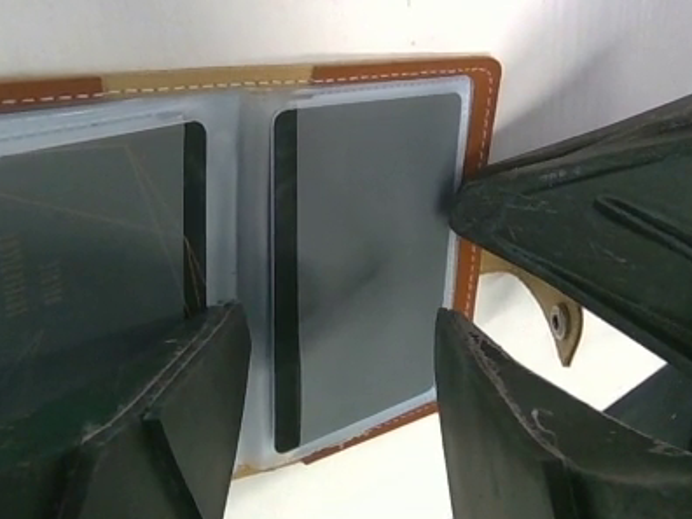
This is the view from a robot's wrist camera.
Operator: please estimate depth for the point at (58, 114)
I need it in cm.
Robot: 11.9 cm
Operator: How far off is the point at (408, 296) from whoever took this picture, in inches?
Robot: 6.9 in
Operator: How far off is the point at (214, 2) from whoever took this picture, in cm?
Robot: 13.0 cm
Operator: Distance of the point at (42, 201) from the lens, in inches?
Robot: 4.7 in
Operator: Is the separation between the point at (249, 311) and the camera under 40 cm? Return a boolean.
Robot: True
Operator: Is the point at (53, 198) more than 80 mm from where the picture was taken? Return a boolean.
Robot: True
